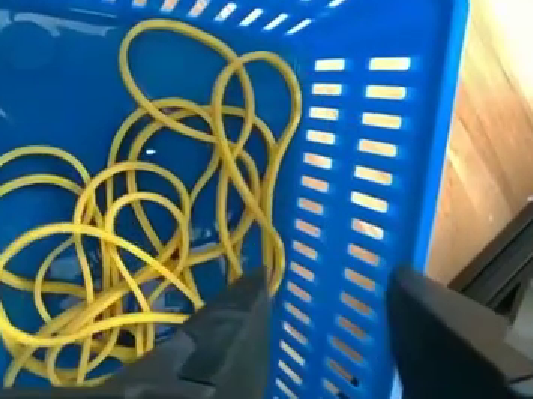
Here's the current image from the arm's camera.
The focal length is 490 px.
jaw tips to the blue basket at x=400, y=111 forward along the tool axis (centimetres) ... 2
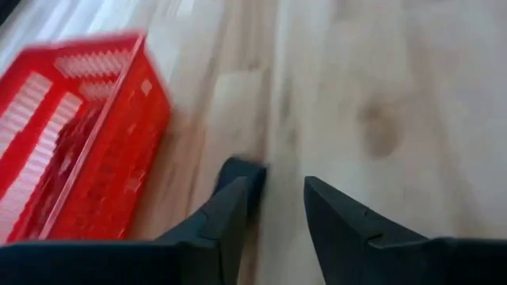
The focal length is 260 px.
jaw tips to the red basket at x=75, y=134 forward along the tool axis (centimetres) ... 10
